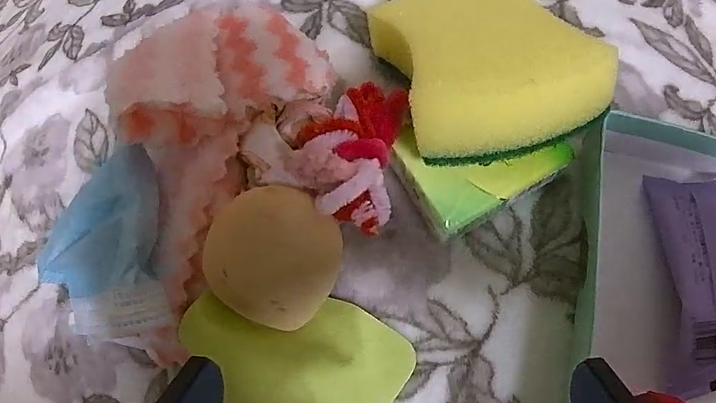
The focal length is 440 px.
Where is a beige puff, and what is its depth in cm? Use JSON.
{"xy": [273, 253], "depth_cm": 14.5}
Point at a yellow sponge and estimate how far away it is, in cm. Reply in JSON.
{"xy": [505, 77], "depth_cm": 13.0}
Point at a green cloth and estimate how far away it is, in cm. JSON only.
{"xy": [309, 392], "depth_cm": 14.9}
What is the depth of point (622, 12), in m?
0.212
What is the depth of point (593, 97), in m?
0.137
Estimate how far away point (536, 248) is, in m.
0.179
